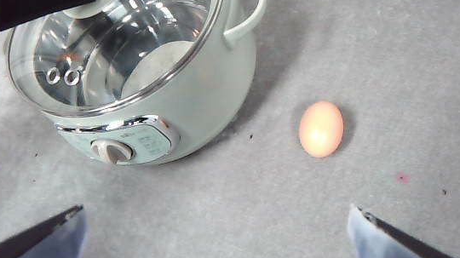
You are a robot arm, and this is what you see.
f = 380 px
For alignment with the lid seen at 88,60, what lateral step should the arm take, in inches?
=> 6.5 inches to the left or so.
Is the egg seen at 320,125 inside 21 inches of the manipulator's finger tips? (yes/no)
=> yes
How far in front of the tool tip does the pot seen at 139,74 sit along the gripper's axis, ignoring sideways offset, in inches?
=> Estimated 14.9 inches.
Distance from the jaw tips to the lid seen at 88,60 along the approach axis, in inches?
=> 13.8 inches.
How far does the pot seen at 139,74 sit to either side of the jaws, in inches?
=> 4.4 inches to the left.
